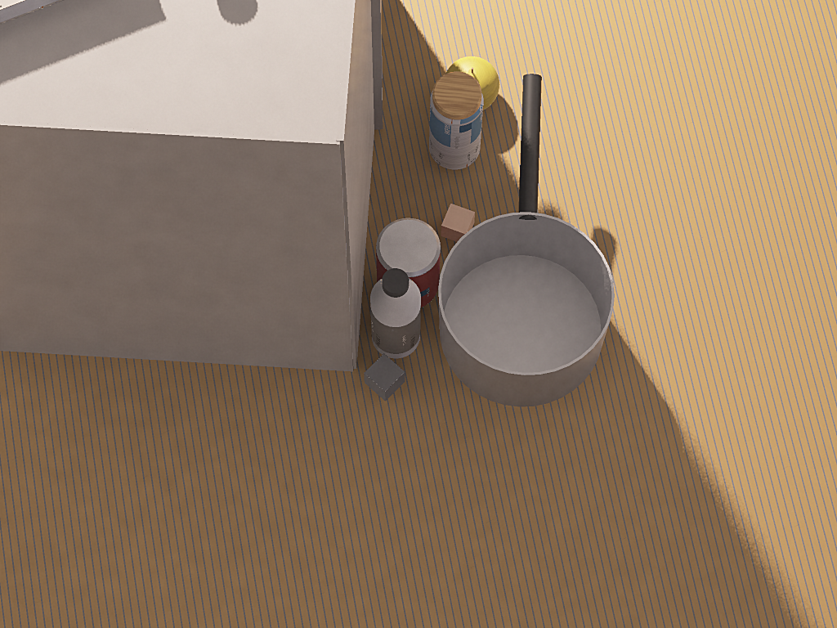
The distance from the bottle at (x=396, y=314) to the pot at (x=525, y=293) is 0.7 feet.
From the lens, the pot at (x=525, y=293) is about 8.6 feet away.
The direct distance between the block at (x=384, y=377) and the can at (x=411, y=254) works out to 0.5 feet.
